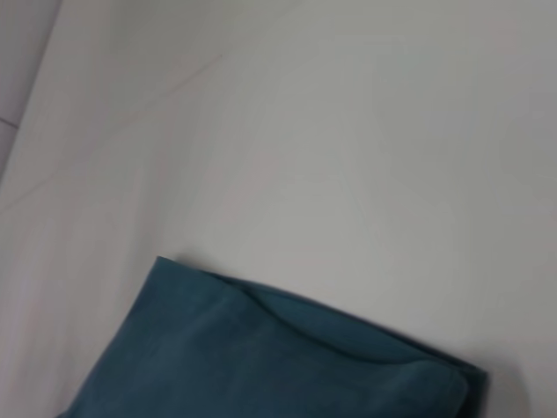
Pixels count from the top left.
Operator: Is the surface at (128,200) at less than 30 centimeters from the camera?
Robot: No.
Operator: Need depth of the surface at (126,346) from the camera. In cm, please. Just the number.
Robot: 40.2
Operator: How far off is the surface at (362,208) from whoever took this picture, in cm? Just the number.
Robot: 29.1
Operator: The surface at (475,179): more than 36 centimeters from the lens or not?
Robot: No.
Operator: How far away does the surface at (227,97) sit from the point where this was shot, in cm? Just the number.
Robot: 45.2
